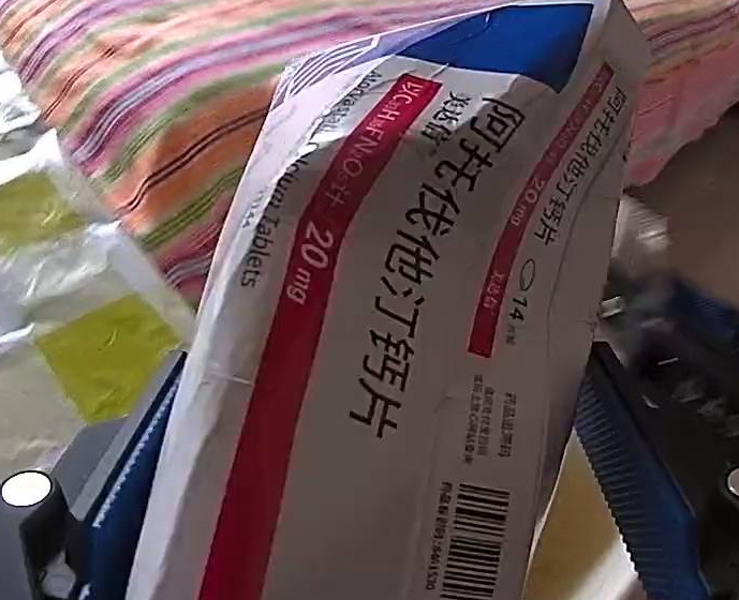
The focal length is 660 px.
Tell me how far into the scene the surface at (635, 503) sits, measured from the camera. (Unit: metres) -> 0.086 metres
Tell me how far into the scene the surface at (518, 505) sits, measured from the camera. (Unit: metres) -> 0.090 metres
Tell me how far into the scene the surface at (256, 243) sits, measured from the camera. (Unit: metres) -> 0.087 metres
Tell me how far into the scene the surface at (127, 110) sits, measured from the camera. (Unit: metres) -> 0.416 metres
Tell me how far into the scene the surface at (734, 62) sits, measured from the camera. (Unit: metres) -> 1.305 metres
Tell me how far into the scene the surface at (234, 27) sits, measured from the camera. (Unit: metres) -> 0.501 metres
